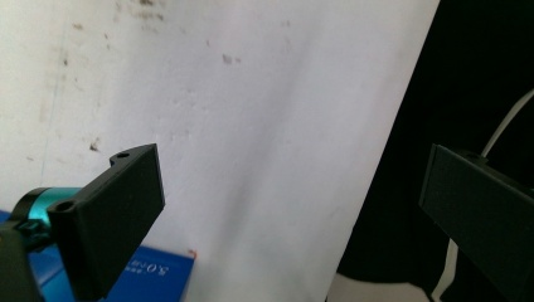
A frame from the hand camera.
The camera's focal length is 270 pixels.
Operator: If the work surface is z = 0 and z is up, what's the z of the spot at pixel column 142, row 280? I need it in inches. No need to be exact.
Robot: It's 2 inches up.
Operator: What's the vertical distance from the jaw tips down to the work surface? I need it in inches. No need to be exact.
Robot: The tips are 5 inches up.
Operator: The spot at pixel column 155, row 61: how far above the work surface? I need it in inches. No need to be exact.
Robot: Its height is 0 inches.
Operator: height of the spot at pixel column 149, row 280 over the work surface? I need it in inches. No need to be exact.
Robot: It's 2 inches up.
